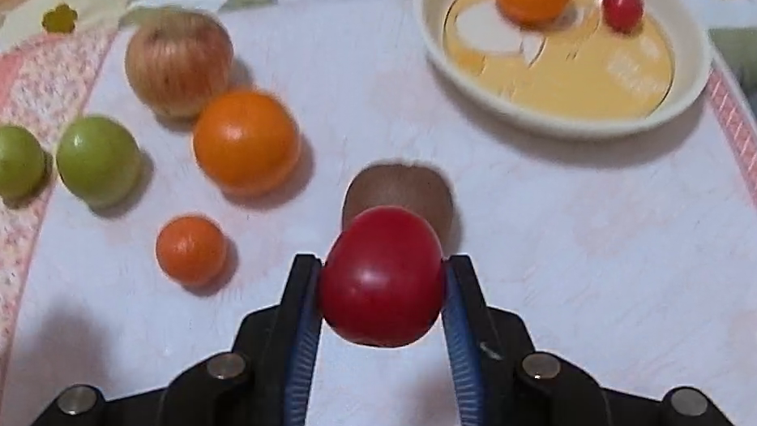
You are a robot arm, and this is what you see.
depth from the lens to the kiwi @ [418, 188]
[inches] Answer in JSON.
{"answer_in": 8.9}
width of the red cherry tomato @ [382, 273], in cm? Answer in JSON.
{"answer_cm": 2.8}
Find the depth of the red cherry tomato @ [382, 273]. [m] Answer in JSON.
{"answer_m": 0.108}
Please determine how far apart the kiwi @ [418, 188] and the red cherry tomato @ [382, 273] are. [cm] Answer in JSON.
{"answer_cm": 11.9}
